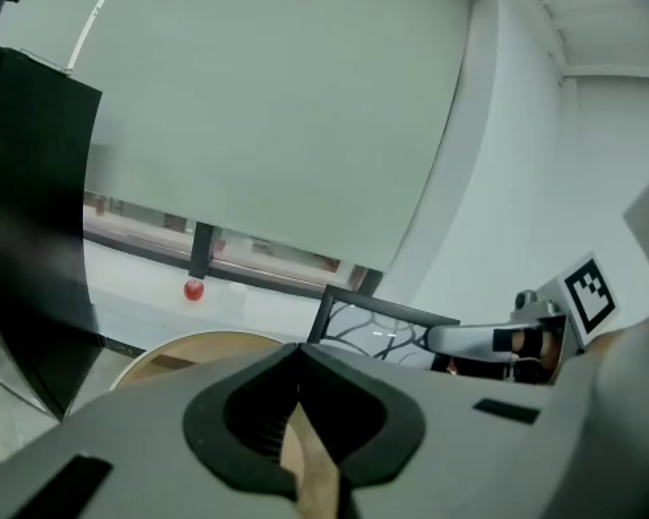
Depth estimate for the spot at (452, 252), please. approximately 838 mm
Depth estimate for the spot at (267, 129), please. approximately 613 mm
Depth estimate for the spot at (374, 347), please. approximately 217 mm
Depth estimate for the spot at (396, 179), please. approximately 843 mm
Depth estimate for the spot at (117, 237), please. approximately 666 mm
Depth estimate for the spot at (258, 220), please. approximately 736 mm
